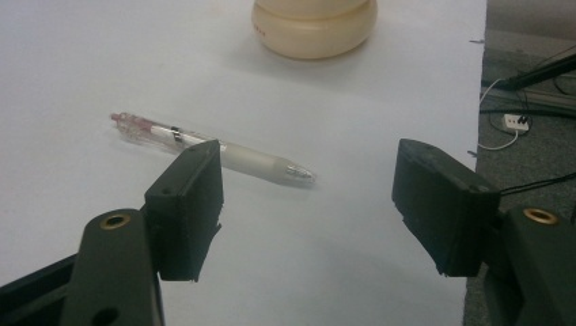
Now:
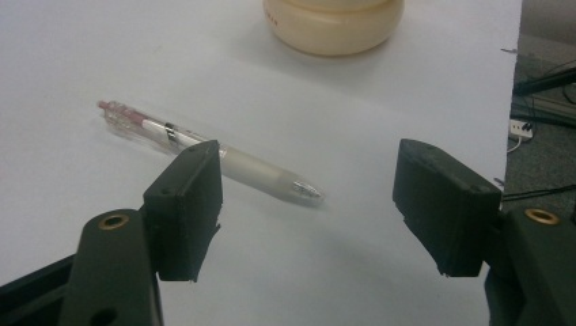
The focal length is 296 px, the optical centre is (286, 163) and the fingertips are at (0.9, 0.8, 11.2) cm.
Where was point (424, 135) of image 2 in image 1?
[404, 126]
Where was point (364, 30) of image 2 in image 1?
[343, 33]
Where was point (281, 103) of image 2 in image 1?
[274, 103]
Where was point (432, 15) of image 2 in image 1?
[406, 16]
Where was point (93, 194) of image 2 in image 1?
[110, 194]
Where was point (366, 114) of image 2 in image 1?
[351, 109]
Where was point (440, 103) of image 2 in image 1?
[417, 94]
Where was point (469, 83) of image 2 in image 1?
[442, 73]
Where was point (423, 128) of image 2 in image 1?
[402, 119]
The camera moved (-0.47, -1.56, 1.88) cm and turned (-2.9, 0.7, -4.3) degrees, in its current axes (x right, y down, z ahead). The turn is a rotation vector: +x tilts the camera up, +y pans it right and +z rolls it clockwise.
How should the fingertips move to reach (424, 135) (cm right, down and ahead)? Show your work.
Same point in image 1: (404, 126)
Lens distortion: small
Without the rotation = (404, 126) rotated by (2.9, -0.7, 4.3) degrees = (404, 120)
Parallax in x = 404 - 424 = -20 px
Pixels from centre = 404 - 286 = 118 px
Depth = (focal length * move right - pixels from centre * move ahead) / parallax = (296 * (-0.47) - 118 * 1.88) / (-20) = (-139.12 - 221.84) / (-20) = -360.96 / (-20) = 18.0 cm
Right of the camera = (x - centre x) * depth / focal length = (424 - 286) * 18.0 / 296 = 8.4 cm
Down from the camera = (y - centre y) * depth / focal length = (135 - 163) * 18.0 / 296 = -1.7 cm
Offset = (right, down, depth) - fingertips = (8.4, -1.7, 18.0) - (0.9, 0.8, 11.2) = (7.5, -2.5, 6.8) cm
Would the fingertips close on that exact spot? no
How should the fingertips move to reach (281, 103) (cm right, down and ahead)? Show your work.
Same point in image 1: (274, 103)
Lens distortion: small
Without the rotation = (274, 103) rotated by (2.9, -0.7, 4.3) degrees = (275, 86)
Parallax in y = 86 - 103 = -17 px
Pixels from centre = 86 - 163 = -77 px
Depth = (focal length * move down - pixels from centre * move ahead) / parallax = (296 * (-1.56) - (-77) * 1.88) / (-17) = (-461.76 - (-144.76)) / (-17) = -317 / (-17) = 18.6 cm
Right of the camera = (x - centre x) * depth / focal length = (281 - 286) * 18.6 / 296 = -0.3 cm
Down from the camera = (y - centre y) * depth / focal length = (103 - 163) * 18.6 / 296 = -3.8 cm
Offset = (right, down, depth) - fingertips = (-0.3, -3.8, 18.6) - (0.9, 0.8, 11.2) = (-1.2, -4.6, 7.4) cm
Would the fingertips close on that exact spot? no
